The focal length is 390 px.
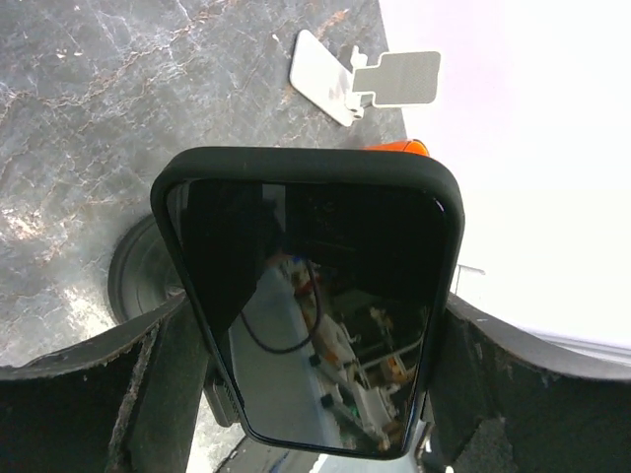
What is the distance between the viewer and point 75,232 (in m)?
0.249

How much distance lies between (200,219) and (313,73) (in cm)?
36.3

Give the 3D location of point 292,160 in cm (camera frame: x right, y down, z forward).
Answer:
(-0.7, -1.8, 8.8)

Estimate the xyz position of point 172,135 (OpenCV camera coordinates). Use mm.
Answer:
(-115, -80, 298)

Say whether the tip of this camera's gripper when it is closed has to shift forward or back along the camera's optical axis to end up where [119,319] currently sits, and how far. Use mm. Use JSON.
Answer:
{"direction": "forward", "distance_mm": 120}

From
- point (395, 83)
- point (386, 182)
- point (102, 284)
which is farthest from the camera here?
point (395, 83)

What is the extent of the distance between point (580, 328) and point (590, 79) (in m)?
0.422

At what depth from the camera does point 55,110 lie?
0.779 feet

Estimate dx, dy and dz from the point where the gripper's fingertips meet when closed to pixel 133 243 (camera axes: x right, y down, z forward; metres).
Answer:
(-0.129, -0.015, 0.119)

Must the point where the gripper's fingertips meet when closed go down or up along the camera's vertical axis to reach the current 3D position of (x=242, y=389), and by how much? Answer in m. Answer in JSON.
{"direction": "down", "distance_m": 0.039}

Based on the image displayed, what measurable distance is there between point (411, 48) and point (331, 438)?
0.567m

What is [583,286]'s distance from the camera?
24.78 inches

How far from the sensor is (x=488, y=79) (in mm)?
542

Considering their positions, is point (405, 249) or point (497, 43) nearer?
point (405, 249)

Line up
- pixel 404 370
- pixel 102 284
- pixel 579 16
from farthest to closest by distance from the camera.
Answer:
1. pixel 579 16
2. pixel 102 284
3. pixel 404 370

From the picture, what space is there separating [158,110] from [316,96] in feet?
0.616

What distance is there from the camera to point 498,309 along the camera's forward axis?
74.2 centimetres

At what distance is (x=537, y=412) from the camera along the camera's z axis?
0.061 metres

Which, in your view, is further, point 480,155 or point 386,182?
point 480,155

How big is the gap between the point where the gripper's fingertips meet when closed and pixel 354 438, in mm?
66

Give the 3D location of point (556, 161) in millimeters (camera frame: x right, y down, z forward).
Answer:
(338, -110, 549)

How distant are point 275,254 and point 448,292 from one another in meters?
0.047

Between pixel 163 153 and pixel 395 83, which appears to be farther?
pixel 395 83

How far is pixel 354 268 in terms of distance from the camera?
3.99 inches

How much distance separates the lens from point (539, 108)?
0.528 m

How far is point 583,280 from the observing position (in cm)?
62.3

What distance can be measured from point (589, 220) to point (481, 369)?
0.609 m
